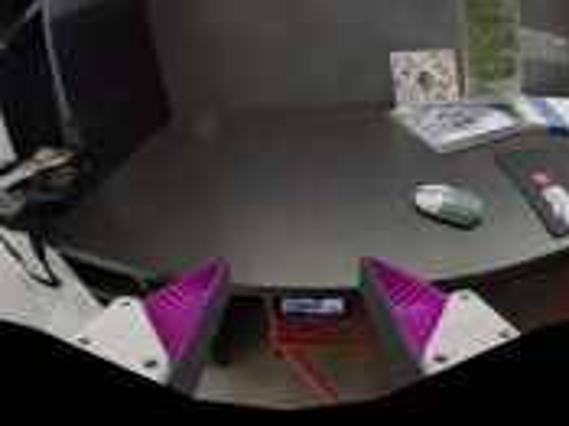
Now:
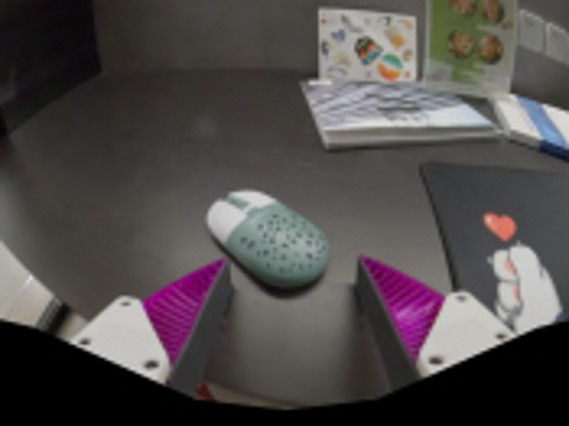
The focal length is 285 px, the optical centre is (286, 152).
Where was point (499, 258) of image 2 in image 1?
[546, 192]
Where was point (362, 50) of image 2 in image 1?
[422, 81]
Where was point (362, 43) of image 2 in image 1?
[422, 76]
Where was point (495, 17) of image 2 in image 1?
[508, 43]
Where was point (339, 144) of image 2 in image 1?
[446, 152]
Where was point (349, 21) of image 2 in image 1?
[411, 60]
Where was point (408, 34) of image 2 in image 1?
[450, 64]
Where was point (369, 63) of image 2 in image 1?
[427, 90]
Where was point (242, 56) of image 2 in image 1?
[324, 95]
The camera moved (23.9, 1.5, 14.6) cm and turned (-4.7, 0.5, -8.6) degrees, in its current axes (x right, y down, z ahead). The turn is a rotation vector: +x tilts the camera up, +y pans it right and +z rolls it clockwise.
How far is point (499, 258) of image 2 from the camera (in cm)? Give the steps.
In image 1: (546, 192)
Lens distortion: too large to triangulate
Depth ≈ 18.2 cm
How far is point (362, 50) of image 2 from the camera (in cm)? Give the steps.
In image 1: (422, 81)
Lens distortion: too large to triangulate
Depth ≈ 53.6 cm
